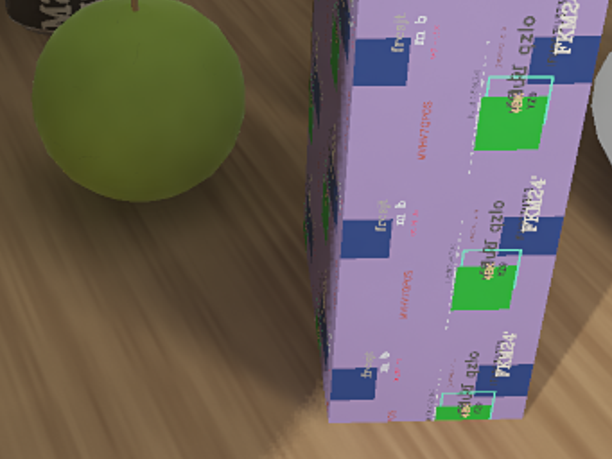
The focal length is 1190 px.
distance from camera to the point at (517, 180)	30.7 centimeters
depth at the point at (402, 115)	29.2 centimeters
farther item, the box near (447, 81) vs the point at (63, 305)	the point at (63, 305)
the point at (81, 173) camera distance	41.3 centimeters
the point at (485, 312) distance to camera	33.4 centimeters
